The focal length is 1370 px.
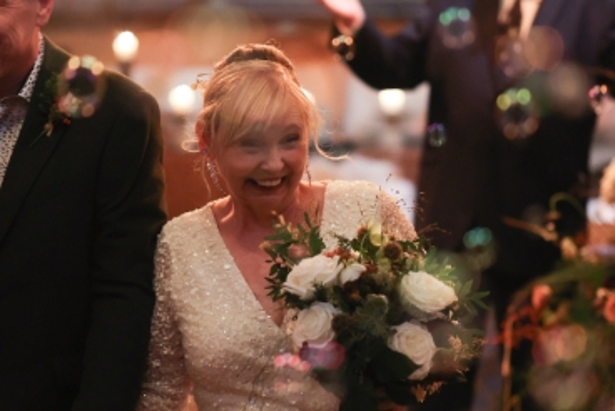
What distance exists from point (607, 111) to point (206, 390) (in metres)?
4.78

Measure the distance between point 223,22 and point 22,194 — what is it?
490cm

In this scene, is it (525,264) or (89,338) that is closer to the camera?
(89,338)

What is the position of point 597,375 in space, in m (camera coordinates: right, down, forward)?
(0.88, 0.52, 4.22)

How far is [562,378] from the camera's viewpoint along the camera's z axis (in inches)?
168

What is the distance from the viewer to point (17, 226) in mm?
2683

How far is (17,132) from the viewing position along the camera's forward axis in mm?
2757

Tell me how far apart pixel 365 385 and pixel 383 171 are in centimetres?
484

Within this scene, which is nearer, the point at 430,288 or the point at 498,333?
the point at 430,288

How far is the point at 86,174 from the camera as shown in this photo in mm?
2719

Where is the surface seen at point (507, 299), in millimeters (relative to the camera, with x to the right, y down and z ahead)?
(669, 316, 4622)

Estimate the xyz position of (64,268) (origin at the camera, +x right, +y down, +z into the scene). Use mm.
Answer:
(-482, 124, 2710)

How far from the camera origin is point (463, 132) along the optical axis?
15.3 feet

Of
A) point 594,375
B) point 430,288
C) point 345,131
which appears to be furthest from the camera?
point 345,131

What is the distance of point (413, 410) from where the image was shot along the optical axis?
187 inches

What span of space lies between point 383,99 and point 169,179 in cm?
125

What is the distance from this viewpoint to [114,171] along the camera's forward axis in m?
2.74

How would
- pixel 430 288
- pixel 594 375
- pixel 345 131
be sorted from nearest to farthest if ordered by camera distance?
pixel 430 288 < pixel 594 375 < pixel 345 131

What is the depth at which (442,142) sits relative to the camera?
4.68 metres

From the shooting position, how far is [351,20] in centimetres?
473

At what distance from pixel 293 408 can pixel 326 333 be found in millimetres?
354

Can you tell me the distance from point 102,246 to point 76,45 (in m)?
4.99
